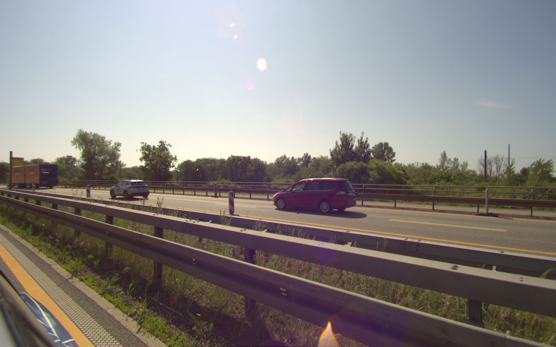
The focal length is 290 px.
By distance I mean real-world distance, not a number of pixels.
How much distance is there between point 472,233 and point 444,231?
79cm

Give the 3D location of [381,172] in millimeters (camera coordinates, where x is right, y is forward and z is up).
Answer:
(8391, 22491, -10)

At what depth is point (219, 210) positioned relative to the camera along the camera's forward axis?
16.5 metres

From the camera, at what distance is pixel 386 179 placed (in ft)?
77.0

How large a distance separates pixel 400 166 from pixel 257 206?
44.8ft

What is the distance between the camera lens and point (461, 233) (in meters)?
9.50

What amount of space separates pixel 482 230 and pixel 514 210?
6.98 metres

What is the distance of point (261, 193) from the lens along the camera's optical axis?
76.2 ft

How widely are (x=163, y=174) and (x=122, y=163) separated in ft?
80.3

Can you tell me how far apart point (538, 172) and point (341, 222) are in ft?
172

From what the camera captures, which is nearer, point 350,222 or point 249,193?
point 350,222

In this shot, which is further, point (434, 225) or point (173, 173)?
point (173, 173)

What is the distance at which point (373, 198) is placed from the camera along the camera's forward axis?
42.8 feet

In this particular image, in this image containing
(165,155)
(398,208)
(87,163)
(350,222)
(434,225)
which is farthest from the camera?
(87,163)

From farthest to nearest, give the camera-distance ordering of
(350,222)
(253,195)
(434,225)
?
(253,195) → (350,222) → (434,225)

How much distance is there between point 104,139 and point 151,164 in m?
27.0

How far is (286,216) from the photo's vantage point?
13791mm

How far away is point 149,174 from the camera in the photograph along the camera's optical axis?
46920 millimetres

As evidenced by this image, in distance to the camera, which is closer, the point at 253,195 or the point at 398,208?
the point at 398,208

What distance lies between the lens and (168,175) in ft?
155

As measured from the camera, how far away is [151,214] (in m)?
8.83

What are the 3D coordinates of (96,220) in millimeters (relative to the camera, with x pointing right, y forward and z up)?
(-6177, 10075, -1623)

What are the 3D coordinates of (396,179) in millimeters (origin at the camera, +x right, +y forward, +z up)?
(9540, 22492, -525)
